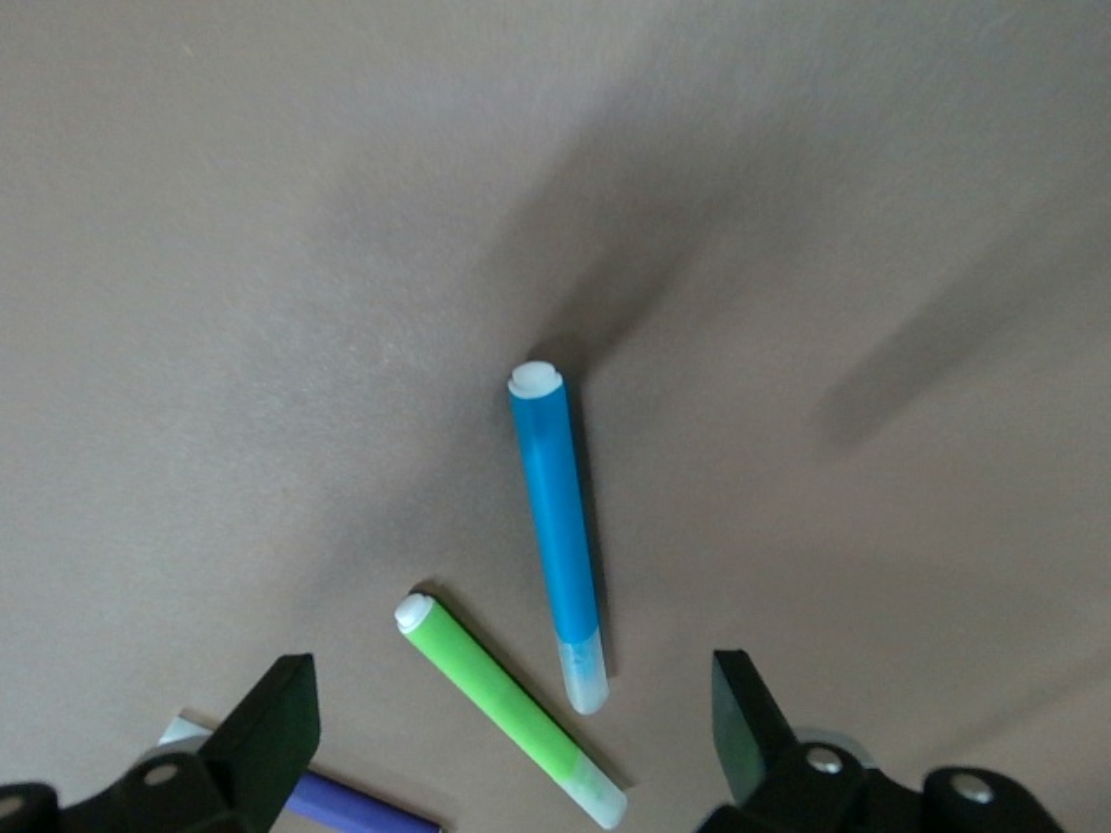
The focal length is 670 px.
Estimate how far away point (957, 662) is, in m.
0.229
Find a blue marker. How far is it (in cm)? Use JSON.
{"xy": [539, 394], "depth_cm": 17.9}
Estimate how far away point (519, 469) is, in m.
0.210
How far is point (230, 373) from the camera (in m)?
0.205
